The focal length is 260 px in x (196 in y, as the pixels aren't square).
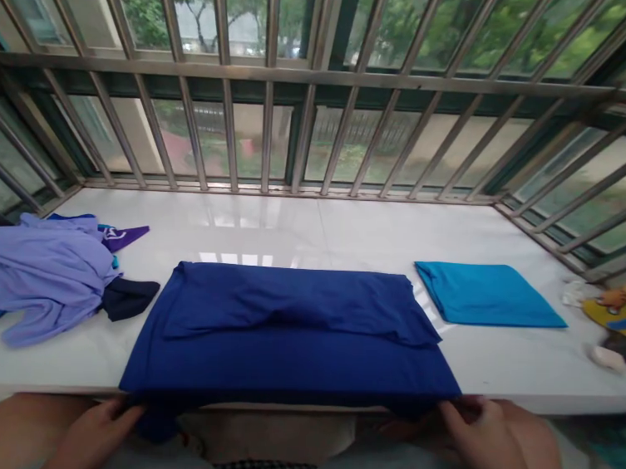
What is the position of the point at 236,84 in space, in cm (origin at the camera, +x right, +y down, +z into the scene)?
(-18.6, -48.2, 59.8)

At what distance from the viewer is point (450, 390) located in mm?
457

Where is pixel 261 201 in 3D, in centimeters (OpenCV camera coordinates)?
(-18.3, -15.6, 88.9)

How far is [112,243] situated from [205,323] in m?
0.367

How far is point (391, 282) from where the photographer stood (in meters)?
0.594

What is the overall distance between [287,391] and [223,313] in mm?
197

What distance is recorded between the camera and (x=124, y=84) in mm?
539

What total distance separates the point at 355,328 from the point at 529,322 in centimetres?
36.3

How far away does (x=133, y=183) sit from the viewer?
0.774 m

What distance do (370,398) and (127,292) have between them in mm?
505

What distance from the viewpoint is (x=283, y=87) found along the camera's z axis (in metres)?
0.615

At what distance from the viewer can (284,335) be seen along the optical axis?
46.2 cm

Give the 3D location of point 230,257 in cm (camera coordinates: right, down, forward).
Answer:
(-40.8, 14.9, 122.3)

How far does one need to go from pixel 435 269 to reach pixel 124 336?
67.4cm

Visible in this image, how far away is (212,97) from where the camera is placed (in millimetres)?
633

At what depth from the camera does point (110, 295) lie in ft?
1.454

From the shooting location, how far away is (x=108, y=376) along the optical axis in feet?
1.205
